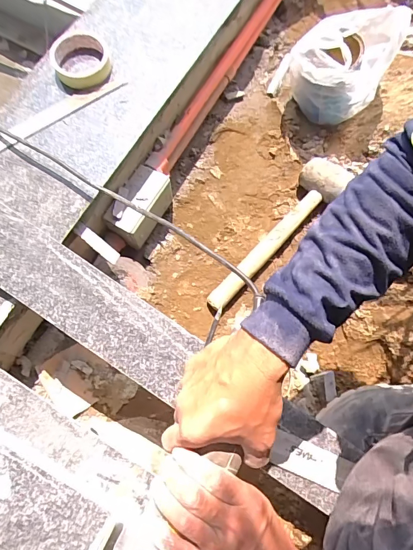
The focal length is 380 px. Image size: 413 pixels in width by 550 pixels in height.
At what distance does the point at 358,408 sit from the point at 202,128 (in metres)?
0.57

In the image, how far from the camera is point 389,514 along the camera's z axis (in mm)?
219

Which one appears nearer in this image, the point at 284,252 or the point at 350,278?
the point at 350,278

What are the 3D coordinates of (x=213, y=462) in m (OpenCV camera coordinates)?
(0.006, 0.164, 0.330)

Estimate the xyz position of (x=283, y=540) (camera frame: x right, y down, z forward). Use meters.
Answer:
(0.066, 0.229, 0.326)

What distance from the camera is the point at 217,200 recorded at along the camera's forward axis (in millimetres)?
698

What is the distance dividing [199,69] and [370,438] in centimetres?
65.2

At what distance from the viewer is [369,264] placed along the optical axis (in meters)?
0.30

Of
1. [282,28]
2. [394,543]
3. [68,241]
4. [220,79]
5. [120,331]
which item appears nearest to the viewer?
[394,543]

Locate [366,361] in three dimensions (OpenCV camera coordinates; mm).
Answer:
(251, 136, 591)

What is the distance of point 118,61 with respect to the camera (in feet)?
2.00

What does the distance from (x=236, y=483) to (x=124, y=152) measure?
45.5 centimetres

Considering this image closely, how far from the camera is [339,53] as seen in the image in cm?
65.1

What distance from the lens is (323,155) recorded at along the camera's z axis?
718mm

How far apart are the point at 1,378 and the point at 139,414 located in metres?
0.22

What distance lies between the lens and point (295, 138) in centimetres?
74.2

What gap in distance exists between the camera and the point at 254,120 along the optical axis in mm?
754

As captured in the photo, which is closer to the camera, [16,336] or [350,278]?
[350,278]

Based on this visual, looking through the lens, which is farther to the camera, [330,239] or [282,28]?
[282,28]

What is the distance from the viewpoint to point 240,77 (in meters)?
0.77

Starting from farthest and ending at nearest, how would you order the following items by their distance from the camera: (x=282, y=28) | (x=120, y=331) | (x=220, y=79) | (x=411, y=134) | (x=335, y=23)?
(x=282, y=28) → (x=220, y=79) → (x=335, y=23) → (x=120, y=331) → (x=411, y=134)

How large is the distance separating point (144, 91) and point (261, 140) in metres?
0.26

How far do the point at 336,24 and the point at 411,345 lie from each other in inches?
22.05
